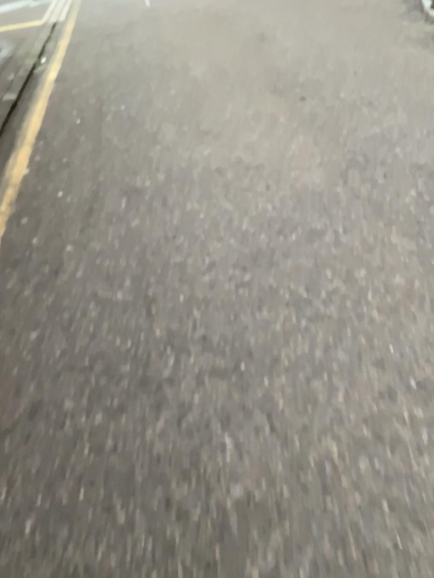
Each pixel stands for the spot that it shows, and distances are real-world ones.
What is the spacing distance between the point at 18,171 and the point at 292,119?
1.64m

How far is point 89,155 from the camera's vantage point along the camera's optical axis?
414cm

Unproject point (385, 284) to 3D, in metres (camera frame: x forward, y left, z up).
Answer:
(2.38, -0.58, 0.02)

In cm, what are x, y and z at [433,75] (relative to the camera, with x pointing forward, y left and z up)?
(436, -138, 136)

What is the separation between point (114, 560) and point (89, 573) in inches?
2.4

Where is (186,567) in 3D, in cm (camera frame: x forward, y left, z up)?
(153, 7, -61)

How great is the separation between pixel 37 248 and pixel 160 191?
2.31 ft

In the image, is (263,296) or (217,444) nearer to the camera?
(217,444)

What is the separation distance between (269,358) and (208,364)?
190mm

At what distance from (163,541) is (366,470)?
508 mm

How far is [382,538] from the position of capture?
1.51 m

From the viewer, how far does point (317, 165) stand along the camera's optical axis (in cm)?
342

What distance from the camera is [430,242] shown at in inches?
102

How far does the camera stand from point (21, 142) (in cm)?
456

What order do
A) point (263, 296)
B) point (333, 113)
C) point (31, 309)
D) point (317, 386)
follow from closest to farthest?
point (317, 386)
point (263, 296)
point (31, 309)
point (333, 113)

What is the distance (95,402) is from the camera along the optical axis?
209 centimetres

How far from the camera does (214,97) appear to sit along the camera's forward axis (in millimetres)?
4710

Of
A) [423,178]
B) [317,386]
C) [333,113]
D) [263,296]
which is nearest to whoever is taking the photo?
[317,386]

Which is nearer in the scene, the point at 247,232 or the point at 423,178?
the point at 247,232

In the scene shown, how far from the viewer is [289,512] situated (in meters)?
1.61

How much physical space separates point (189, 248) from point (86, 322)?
1.91ft

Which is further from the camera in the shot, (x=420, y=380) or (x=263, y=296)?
(x=263, y=296)

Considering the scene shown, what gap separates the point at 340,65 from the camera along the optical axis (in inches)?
191
